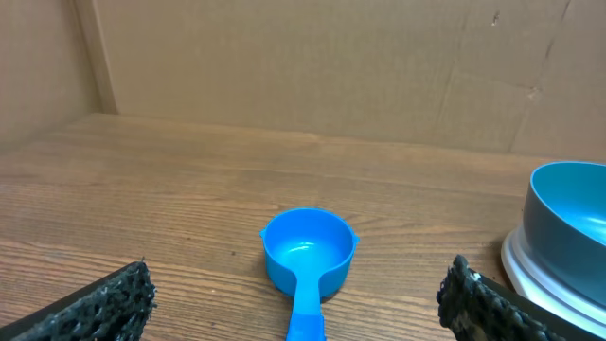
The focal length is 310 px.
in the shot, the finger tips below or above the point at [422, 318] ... above
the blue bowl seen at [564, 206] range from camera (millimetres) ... 332
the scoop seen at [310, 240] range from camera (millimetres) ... 336
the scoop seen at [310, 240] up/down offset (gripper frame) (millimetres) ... down by 143
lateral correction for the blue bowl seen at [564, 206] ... right
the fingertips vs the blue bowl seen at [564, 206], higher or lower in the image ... lower
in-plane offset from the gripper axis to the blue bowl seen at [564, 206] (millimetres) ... right by 284; down by 109
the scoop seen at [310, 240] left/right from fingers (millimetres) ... right by 7
